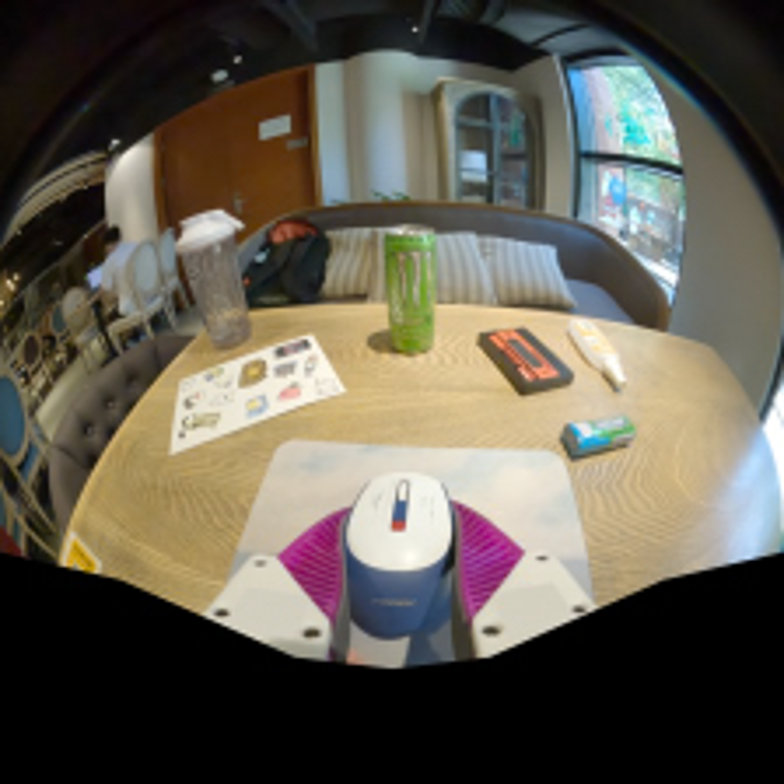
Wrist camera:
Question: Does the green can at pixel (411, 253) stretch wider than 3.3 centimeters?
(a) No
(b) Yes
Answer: b

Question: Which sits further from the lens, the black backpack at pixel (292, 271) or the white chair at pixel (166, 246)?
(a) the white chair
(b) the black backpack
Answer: a

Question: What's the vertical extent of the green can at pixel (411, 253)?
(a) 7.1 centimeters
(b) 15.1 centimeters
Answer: b

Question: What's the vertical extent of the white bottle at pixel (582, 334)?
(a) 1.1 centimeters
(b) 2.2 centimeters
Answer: b

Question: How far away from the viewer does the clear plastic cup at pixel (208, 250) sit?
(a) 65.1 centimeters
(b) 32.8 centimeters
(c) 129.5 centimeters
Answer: b

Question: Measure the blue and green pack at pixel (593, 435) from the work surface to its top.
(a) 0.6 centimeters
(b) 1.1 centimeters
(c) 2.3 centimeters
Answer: c

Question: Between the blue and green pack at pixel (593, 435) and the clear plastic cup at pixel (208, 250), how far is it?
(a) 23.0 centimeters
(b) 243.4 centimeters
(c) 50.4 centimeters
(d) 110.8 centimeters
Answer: c

